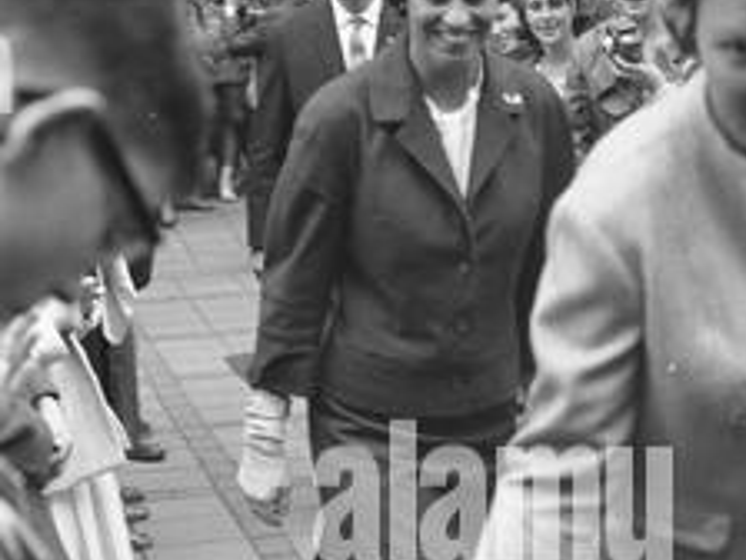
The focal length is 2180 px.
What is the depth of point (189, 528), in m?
7.590
